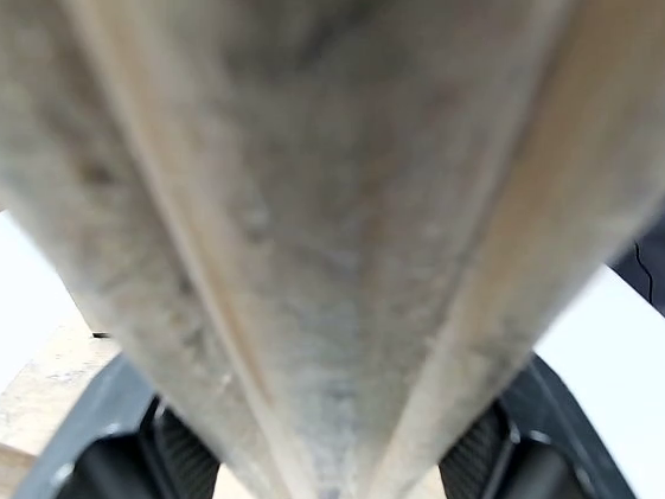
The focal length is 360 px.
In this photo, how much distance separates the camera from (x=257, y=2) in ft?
0.11

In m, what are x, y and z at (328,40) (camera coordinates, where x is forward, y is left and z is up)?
(0.034, 0.000, 0.020)

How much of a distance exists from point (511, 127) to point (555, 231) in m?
0.01

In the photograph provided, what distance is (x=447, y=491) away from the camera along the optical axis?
0.07m

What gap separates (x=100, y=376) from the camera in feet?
0.20

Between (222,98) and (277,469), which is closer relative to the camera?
(222,98)

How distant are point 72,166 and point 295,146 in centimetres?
2.5

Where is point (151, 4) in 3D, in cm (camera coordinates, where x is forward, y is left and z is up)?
(3.4, 1.7, 2.3)

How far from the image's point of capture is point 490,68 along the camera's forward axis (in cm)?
3.5

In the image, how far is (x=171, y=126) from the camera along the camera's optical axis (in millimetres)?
38

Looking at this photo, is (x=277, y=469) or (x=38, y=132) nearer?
(x=38, y=132)

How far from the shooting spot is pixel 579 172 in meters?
0.04

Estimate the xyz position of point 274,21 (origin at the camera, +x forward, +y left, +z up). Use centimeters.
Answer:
(3.4, 0.5, 2.1)

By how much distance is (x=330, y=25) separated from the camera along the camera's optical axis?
0.110 feet

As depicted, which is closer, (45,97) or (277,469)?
(45,97)

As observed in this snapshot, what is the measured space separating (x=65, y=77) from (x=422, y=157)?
37mm

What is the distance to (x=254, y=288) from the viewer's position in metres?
0.05

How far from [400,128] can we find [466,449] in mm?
56

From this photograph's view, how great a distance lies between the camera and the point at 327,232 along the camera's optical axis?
0.04 m

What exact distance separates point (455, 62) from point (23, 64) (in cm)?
4.3
